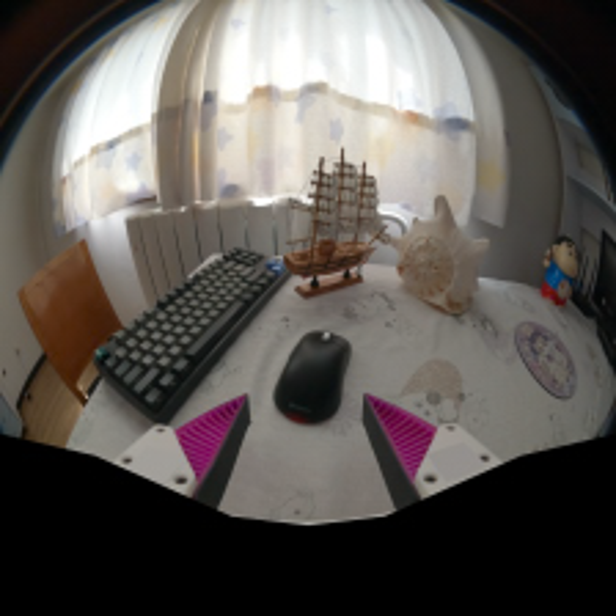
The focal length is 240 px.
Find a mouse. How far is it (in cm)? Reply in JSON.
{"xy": [309, 389], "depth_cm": 22.3}
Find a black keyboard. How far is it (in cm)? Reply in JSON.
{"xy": [158, 361], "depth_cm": 21.7}
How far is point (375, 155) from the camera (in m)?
0.587
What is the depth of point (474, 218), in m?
0.637
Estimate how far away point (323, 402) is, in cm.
21.6
